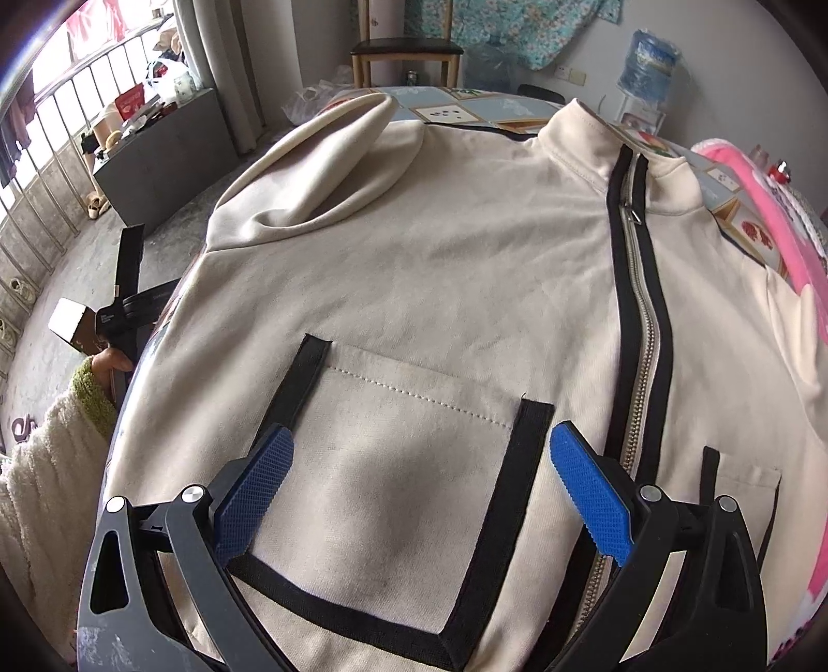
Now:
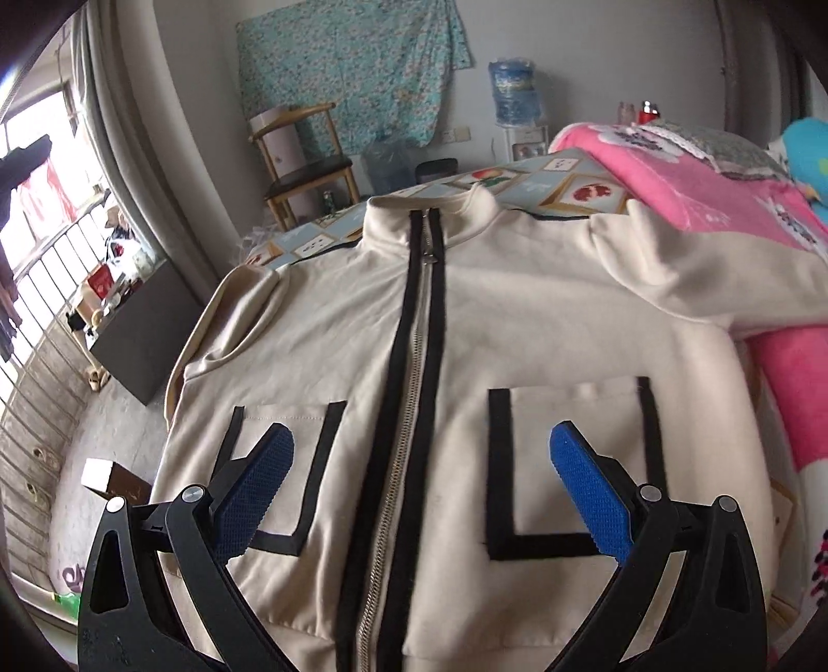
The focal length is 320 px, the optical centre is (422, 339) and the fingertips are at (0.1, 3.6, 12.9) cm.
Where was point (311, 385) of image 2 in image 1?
[481, 345]
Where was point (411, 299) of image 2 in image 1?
[623, 263]
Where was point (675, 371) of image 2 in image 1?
[794, 478]
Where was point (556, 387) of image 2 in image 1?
[743, 463]
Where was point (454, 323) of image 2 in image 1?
[677, 329]
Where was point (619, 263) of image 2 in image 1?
[784, 339]
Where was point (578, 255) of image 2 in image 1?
[754, 302]
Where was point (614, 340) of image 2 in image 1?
[775, 422]
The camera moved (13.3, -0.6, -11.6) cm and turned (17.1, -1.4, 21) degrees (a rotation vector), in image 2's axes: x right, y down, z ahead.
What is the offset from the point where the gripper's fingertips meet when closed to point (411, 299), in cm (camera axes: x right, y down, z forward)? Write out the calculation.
Match in image 1: (623, 263)
Lens distortion: too large to triangulate
Depth by eye ~ 31.0 cm
Right of the camera = (x - centre x) * depth / focal length = (411 - 422) * 31.0 / 320 = -1.1 cm
Down from the camera = (y - centre y) * depth / focal length = (299 - 339) * 31.0 / 320 = -3.9 cm
From the fingertips = (right, down, depth) - fingertips = (-1.1, -3.9, 31.0) - (0.1, 3.6, 12.9) = (-1.2, -7.5, 18.1) cm
Would closing now pinch that exact spot? no
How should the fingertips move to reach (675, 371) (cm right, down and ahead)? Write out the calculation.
Match in image 1: (794, 478)
Lens distortion: too large to triangulate
Depth by eye ~ 17.5 cm
Right of the camera ~ 18.2 cm
Down from the camera ~ 2.4 cm
From the fingertips = (right, down, depth) - fingertips = (18.2, 2.4, 17.5) - (0.1, 3.6, 12.9) = (18.1, -1.2, 4.6) cm
Would closing now pinch that exact spot? no
